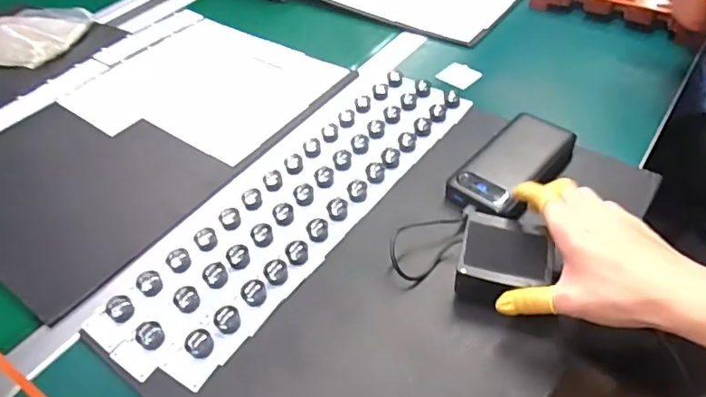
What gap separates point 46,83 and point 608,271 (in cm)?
75.2

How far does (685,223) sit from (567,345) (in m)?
0.33

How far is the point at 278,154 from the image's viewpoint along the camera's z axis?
610 mm

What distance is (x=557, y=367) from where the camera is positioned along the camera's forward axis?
413 mm

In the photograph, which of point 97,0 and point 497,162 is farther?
point 97,0

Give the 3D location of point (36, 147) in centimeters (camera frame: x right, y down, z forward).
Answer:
(-39.9, -6.4, 65.4)

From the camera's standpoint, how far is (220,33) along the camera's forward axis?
83.4cm

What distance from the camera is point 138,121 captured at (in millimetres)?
685

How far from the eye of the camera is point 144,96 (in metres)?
0.72

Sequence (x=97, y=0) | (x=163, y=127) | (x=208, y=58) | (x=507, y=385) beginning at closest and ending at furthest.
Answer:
(x=507, y=385) < (x=163, y=127) < (x=208, y=58) < (x=97, y=0)

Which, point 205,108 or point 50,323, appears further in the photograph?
point 205,108

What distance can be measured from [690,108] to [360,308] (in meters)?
0.73

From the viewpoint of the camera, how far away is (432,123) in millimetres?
631

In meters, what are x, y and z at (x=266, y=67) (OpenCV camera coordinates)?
(-0.130, -0.197, 0.776)

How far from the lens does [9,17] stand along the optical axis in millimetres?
863

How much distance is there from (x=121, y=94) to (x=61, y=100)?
8.0 cm

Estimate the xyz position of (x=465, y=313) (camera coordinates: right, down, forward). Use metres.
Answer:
(0.100, 0.102, 0.461)

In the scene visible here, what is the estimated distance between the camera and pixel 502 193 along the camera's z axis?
0.52 metres

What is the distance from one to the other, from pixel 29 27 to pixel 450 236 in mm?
756

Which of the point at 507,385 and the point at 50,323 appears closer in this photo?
the point at 507,385

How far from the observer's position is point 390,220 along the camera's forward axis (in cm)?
54.6

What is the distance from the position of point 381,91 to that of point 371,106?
2.7 centimetres

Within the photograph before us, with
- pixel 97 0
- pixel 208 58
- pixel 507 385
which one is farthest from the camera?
pixel 97 0
